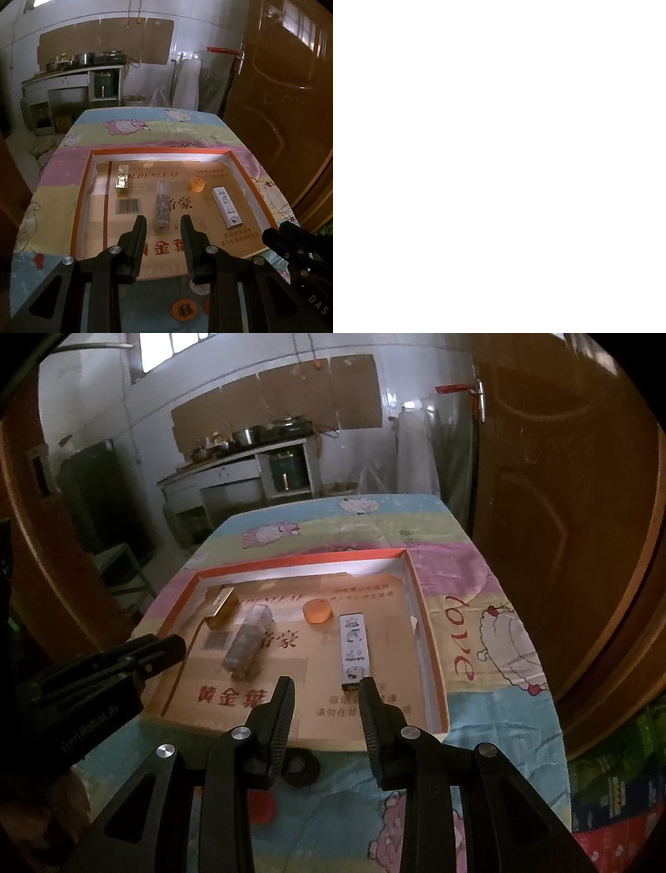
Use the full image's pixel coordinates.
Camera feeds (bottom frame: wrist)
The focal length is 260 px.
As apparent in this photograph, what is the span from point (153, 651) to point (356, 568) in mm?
255

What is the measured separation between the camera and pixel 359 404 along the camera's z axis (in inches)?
56.45

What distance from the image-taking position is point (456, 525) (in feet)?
1.348

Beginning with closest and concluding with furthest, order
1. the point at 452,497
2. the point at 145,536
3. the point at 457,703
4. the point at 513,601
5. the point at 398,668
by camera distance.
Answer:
the point at 457,703 → the point at 398,668 → the point at 513,601 → the point at 452,497 → the point at 145,536

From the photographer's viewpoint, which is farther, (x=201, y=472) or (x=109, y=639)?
(x=201, y=472)

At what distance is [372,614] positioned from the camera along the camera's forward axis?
27.0cm

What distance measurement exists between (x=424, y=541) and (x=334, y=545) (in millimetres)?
145

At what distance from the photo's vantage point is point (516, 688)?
183 mm

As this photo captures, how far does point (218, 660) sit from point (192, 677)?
3.7 centimetres

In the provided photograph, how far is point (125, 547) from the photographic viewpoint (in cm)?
117.1

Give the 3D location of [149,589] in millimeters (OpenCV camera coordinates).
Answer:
(-1205, -195, 1421)

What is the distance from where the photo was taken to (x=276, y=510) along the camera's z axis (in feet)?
1.901

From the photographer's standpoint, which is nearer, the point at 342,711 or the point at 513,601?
the point at 342,711

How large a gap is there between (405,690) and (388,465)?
79.10 inches

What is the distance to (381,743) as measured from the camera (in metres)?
0.076

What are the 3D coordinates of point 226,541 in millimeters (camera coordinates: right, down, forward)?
(-217, -162, 500)

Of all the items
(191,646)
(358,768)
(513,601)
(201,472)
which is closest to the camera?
(358,768)

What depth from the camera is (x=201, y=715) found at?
0.701 ft

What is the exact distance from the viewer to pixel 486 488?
2.522 ft

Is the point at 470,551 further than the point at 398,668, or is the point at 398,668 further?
the point at 470,551

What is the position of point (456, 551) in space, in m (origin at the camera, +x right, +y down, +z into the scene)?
(0.193, -0.099, 0.344)

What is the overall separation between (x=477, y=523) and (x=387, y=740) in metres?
1.151

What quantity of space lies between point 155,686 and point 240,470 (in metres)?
1.644
